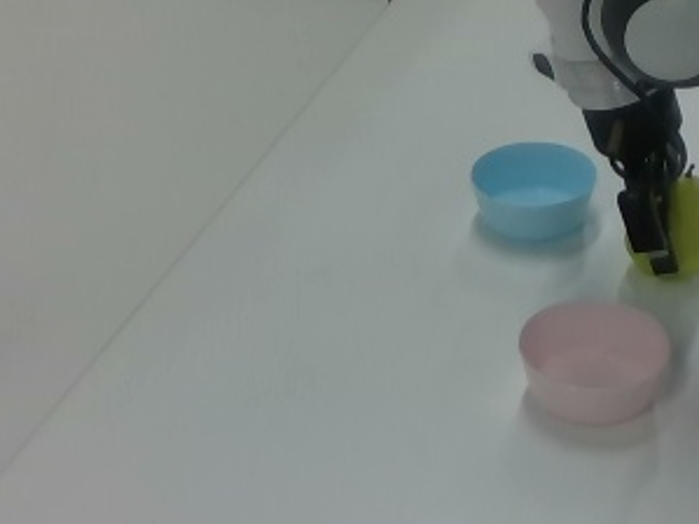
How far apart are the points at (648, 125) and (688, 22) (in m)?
0.19
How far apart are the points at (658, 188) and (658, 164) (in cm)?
2.0
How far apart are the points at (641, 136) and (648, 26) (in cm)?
18.9
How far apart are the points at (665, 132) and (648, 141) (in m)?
0.01
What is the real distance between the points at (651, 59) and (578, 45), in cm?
12.6
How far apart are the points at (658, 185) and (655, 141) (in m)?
0.04
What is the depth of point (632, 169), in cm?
115.6
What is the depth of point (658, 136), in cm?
113.7
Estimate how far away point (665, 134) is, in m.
1.14
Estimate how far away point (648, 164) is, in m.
1.16
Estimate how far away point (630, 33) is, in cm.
96.6
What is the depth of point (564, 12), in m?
1.07
